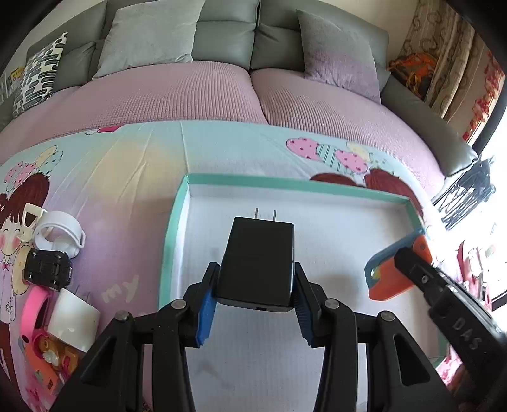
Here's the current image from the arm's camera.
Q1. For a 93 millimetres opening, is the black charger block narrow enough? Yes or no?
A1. Yes.

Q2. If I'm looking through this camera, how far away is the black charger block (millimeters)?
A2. 97 millimetres.

